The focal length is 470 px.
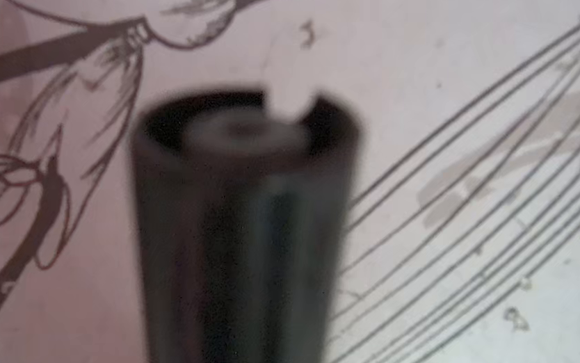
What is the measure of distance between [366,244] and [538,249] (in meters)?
0.036

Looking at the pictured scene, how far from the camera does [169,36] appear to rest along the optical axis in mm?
82

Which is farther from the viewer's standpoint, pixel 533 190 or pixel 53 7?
pixel 533 190

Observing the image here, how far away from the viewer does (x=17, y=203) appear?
7.8 centimetres

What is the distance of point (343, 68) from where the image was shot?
90mm

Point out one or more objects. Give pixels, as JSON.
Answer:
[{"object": "black cap", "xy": [238, 328]}]

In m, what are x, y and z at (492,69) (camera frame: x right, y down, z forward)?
(0.036, -0.019, 0.096)

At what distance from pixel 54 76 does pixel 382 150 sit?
6.1cm

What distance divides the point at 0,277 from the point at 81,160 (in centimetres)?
2.5

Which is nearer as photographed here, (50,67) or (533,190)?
(50,67)

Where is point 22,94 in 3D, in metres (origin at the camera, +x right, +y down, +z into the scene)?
(-0.047, -0.014, 0.077)

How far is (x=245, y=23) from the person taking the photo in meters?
0.085

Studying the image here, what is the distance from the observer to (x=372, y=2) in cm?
9.0

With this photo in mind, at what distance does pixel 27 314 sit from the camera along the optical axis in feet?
0.262

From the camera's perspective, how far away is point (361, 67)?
0.297ft

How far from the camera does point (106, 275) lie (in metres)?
0.083

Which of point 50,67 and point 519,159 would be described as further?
point 519,159
